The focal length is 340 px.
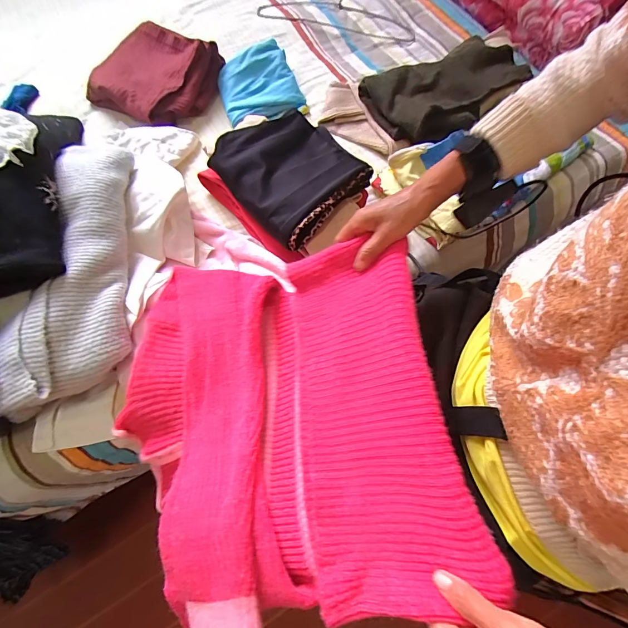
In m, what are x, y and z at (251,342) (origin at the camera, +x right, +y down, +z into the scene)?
(-0.077, 0.035, 0.415)

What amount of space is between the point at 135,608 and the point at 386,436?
788 mm

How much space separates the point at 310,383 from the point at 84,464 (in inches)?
14.50

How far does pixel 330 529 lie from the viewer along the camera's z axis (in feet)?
1.045

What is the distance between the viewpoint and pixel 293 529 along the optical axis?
0.339 m

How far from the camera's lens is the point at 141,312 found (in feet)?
1.607

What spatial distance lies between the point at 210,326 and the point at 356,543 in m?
0.291

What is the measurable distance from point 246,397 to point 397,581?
22.5cm

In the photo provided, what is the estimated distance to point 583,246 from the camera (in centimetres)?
21.7

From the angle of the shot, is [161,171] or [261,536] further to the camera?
[161,171]

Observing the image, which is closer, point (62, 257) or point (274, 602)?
point (274, 602)

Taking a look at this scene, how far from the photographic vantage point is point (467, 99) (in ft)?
2.033

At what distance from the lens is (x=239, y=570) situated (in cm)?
31.9

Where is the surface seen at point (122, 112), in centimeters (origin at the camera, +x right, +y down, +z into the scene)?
(-38.6, -40.5, 68.1)

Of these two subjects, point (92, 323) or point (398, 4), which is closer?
point (92, 323)

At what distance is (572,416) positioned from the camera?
22.2 centimetres

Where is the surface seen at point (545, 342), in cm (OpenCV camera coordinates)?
(16.6, 2.1, 24.2)

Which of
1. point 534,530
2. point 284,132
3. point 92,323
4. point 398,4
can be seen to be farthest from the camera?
point 398,4

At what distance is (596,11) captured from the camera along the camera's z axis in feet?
1.968

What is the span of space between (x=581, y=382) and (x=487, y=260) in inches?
17.38

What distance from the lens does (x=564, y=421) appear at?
0.749 feet

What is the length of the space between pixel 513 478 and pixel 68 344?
1.771 feet

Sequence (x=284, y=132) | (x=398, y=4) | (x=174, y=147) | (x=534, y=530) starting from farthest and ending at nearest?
(x=398, y=4)
(x=174, y=147)
(x=284, y=132)
(x=534, y=530)
